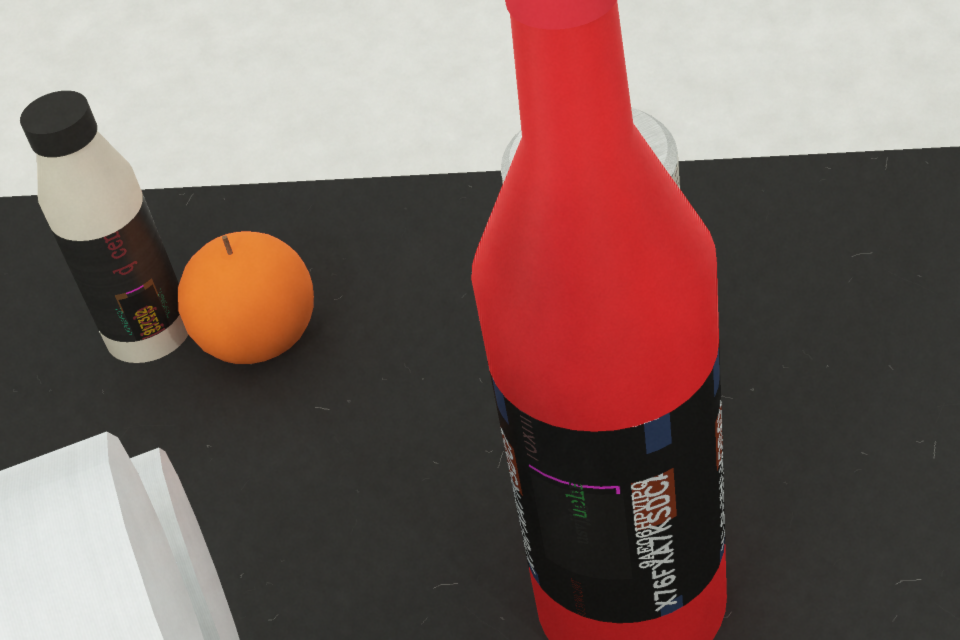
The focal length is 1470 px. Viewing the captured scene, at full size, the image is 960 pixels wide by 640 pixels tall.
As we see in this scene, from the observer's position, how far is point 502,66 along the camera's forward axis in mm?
1989

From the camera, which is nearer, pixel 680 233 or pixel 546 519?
pixel 680 233

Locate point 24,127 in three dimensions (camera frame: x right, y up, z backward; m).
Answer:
(-0.195, 0.083, -0.629)

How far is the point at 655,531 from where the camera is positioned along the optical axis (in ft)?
1.627

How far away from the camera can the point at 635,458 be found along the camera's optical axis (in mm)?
466

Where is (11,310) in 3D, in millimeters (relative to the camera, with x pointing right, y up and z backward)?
(-242, 5, -757)

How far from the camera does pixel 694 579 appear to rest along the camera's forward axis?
1.734ft

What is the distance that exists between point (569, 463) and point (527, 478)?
28mm

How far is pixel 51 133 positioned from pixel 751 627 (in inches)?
13.92

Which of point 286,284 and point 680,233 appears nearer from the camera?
point 680,233

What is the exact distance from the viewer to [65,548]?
10.53 inches

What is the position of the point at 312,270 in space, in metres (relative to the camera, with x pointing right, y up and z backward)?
(-0.085, 0.025, -0.746)

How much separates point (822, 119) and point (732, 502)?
129.3 centimetres

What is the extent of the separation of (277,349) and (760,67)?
1.354 metres

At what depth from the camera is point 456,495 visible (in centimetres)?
63.5

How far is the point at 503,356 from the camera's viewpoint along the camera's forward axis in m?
0.452

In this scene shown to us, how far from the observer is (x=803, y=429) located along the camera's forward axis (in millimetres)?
634

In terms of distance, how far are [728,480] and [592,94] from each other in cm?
27.3

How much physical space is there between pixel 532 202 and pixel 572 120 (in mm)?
32

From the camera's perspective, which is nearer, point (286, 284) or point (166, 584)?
point (166, 584)

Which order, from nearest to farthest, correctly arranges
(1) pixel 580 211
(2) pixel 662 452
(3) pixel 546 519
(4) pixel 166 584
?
(4) pixel 166 584 → (1) pixel 580 211 → (2) pixel 662 452 → (3) pixel 546 519

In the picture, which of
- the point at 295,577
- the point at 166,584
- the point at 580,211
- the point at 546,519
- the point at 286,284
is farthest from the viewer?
the point at 286,284

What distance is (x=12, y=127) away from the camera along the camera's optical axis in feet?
6.718
